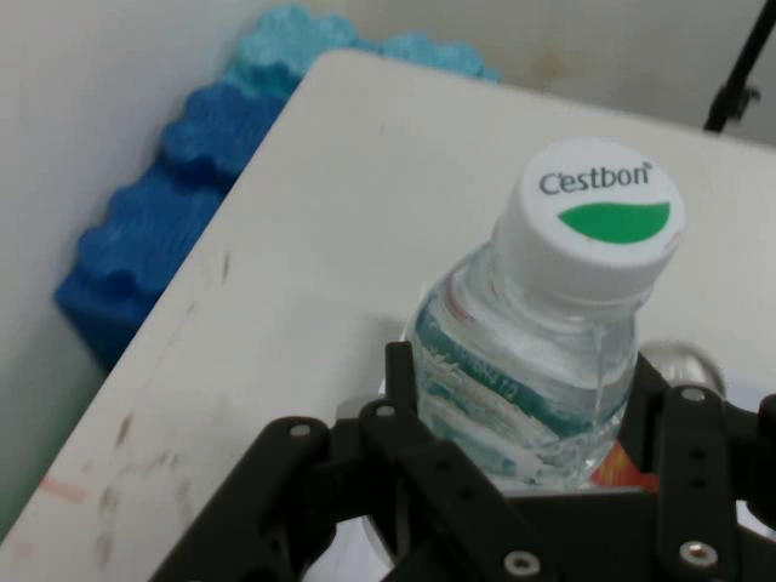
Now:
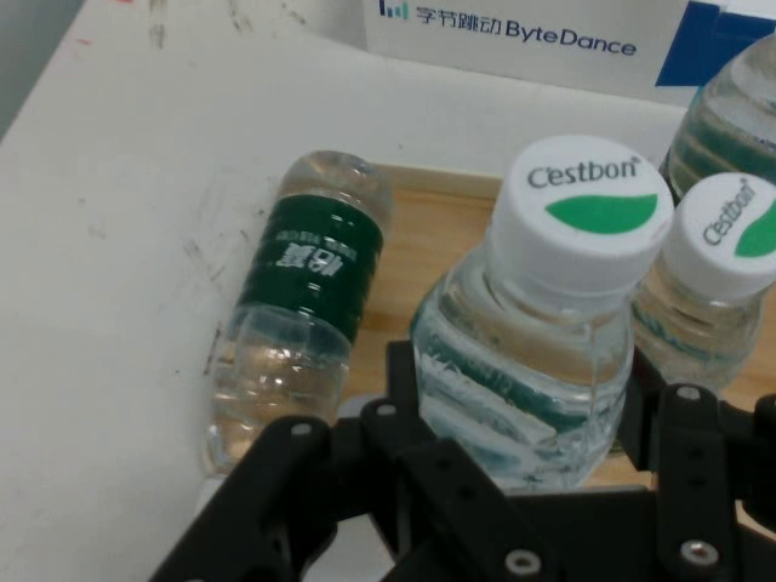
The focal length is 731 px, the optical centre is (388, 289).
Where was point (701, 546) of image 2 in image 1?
on the gripper
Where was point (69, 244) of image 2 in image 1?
out of view
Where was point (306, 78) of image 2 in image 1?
out of view
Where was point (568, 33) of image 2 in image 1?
out of view
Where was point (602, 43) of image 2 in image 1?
out of view
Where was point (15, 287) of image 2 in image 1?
out of view
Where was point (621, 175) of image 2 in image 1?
moved
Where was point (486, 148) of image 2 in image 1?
out of view
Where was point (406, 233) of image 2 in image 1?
out of view
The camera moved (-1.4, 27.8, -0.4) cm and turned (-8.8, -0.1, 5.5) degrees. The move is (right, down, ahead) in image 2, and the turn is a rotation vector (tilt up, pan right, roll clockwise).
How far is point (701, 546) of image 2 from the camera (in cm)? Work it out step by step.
Match in image 1: it moves with the camera, so can't triangulate
Depth by eye ~ 9.8 cm
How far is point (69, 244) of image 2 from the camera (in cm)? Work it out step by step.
Match in image 1: out of view, so can't triangulate
Depth by eye ~ 42.0 cm
